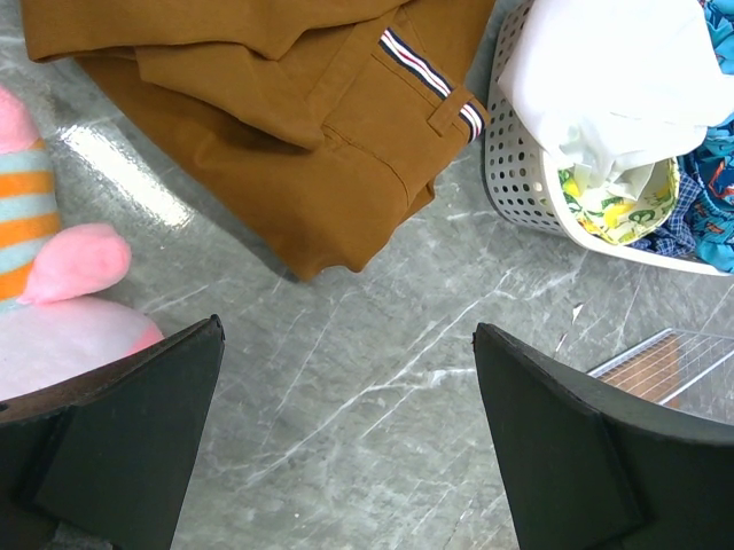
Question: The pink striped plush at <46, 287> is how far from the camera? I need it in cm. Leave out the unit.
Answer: 17.7

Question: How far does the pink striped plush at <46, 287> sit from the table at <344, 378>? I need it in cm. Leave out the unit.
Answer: 20.0

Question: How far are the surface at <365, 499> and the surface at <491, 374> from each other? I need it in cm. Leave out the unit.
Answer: 25.9

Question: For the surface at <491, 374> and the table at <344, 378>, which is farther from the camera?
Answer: table at <344, 378>

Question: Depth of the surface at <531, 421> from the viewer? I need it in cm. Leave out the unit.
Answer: 9.7

